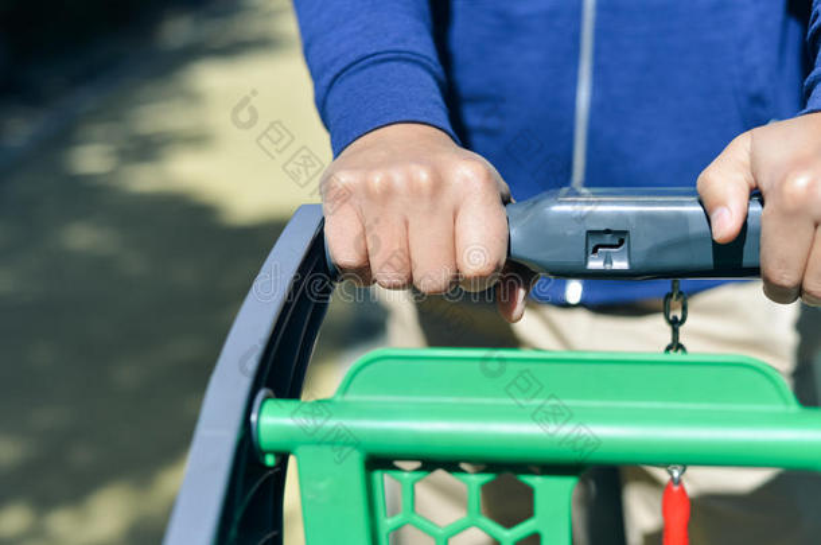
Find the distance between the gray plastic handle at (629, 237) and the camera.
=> About 63.1 cm.
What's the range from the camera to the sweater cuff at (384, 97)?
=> About 72.7 cm.
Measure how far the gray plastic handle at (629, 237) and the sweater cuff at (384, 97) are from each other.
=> About 17.1 cm.
